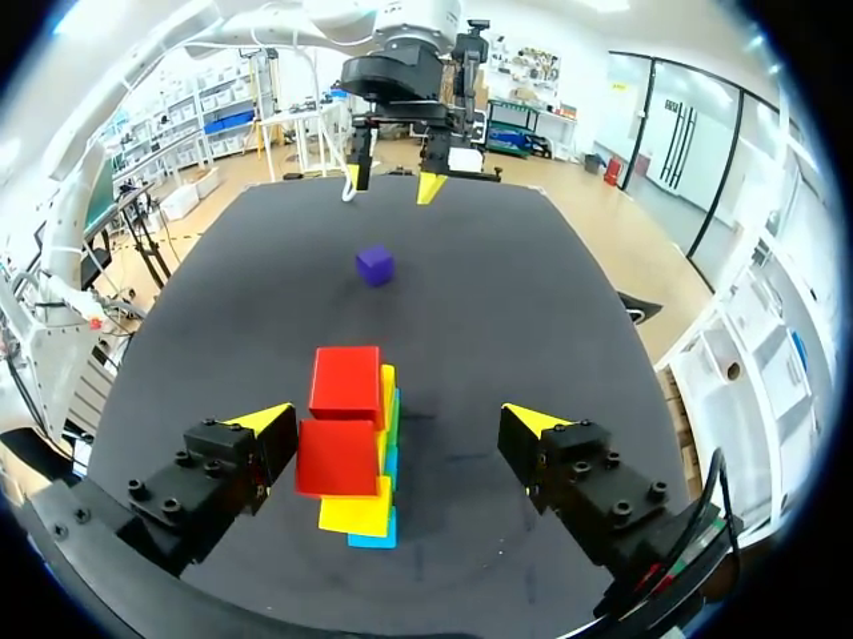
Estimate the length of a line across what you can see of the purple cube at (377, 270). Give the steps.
True span ≈ 4.3 cm
Opposite edges: (369, 249), (383, 284)
Apparent span = √((383 − 369)² + (284 − 249)²) = 38 px
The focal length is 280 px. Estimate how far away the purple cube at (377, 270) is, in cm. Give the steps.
Distance from the camera = focal length × true span / apparent span = 280 × 4.3 / 38 = 31.7 cm
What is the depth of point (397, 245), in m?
0.38
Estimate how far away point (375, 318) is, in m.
0.29
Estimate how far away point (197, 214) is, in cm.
210.8
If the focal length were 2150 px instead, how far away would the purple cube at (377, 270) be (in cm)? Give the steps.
Distance from the camera = focal length × true span / apparent span = 2150 × 4.3 / 38 = 243.3 cm
